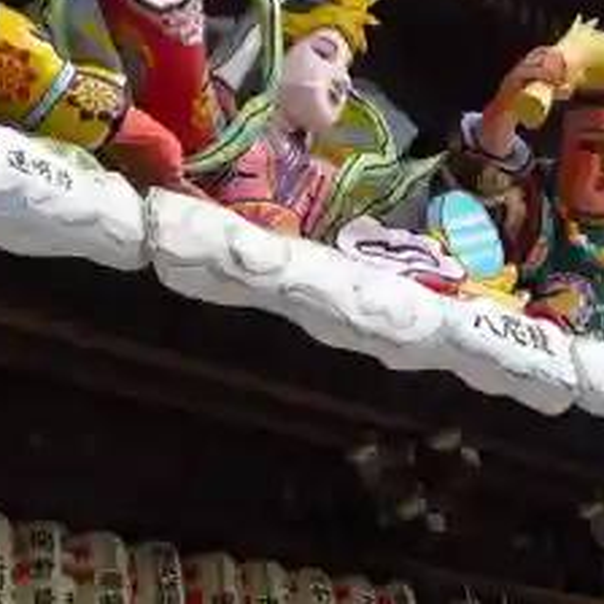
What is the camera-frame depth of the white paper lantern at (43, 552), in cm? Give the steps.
Edges: (40, 520), (40, 580)
Physical size across the line of sight ~ 16.2 cm
Size in the image = 580 - 520 = 60 px
Focal length ~ 1730 px
Distance = focal length * physical size / size in the image = 1730 * 16.2 / 60 = 467.1 cm
